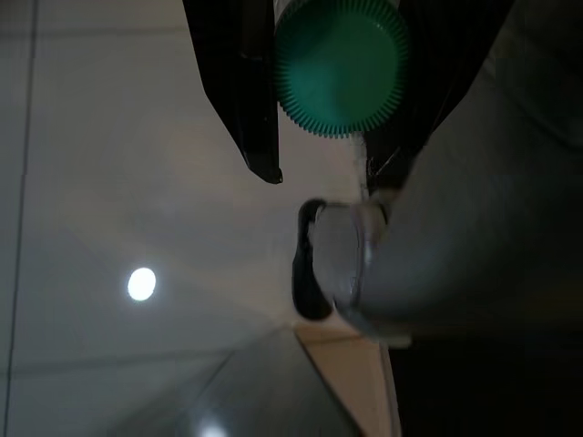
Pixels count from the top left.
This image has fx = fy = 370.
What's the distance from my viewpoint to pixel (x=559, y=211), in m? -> 0.070
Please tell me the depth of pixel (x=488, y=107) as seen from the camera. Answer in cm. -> 7.8
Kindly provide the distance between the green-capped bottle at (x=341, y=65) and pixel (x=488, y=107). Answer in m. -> 0.033
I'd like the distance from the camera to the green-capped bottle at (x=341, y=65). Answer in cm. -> 7.5
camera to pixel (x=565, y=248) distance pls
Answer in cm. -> 7.2
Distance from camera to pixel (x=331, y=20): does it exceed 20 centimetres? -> no
